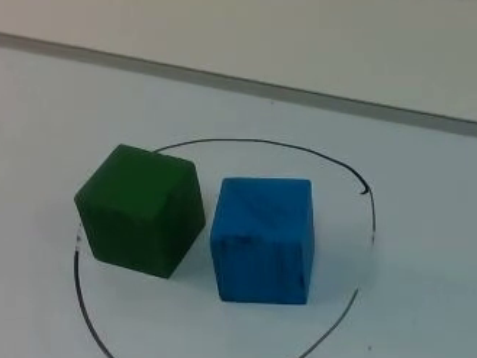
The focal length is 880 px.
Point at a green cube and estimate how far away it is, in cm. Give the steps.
Location: (141, 210)
Edges: (124, 267), (155, 154)
Size in pixels = sqrt((155 - 124)^2 + (267 - 154)^2) = 117 px
Actual size ≈ 6.6 cm
Depth = focal length * actual size / size in pixels = 880 * 6.6 / 117 = 49.6 cm
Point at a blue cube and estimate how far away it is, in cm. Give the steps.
Location: (263, 219)
Edges: (262, 179), (262, 302)
Size in pixels = 302 - 179 = 123 px
Actual size ≈ 6.7 cm
Depth = focal length * actual size / size in pixels = 880 * 6.7 / 123 = 47.9 cm
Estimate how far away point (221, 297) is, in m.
0.49
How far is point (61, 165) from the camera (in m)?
0.57
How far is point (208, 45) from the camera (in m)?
0.67
